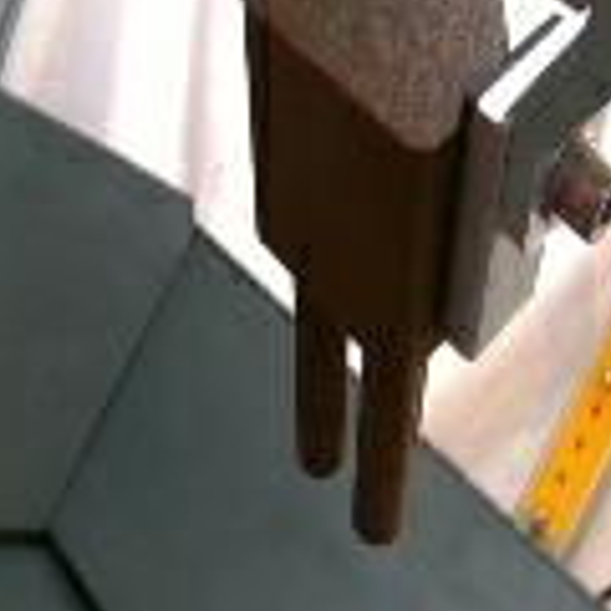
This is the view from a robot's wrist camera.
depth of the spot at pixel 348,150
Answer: 4.7 in
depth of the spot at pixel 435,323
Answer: 4.9 in
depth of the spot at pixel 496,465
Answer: 22.8 in
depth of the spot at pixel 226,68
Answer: 31.5 in
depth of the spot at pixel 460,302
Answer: 4.7 in
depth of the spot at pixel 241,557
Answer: 18.0 in
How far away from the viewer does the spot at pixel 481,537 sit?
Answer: 18.1 in
